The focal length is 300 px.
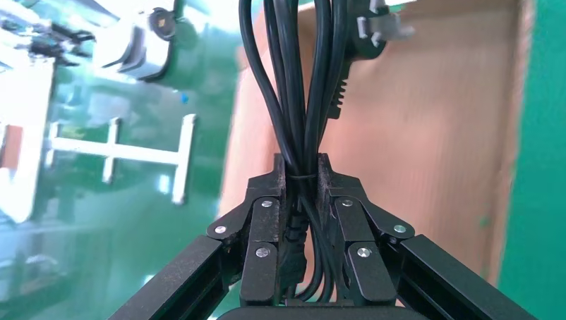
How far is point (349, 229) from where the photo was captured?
0.337ft

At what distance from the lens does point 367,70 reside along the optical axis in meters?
0.282

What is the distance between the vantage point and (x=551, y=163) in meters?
0.215

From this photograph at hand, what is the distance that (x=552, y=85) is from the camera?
0.711 ft

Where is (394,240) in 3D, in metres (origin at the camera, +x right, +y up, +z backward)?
(0.038, -0.027, -0.103)

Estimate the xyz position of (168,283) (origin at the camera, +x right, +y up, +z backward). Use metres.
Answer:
(-0.031, -0.033, -0.082)

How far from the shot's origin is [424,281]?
3.71 inches

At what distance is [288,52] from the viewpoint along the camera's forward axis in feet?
0.442

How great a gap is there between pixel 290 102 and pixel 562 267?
0.713ft

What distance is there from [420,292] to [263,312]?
0.054 metres

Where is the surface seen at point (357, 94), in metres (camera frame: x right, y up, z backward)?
(0.070, 0.061, -0.285)

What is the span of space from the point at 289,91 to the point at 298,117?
0.013m

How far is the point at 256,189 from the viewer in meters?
0.130

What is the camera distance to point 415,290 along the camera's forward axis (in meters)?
0.098

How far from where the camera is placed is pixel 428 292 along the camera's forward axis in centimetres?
9.3

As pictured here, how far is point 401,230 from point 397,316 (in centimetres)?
4.3
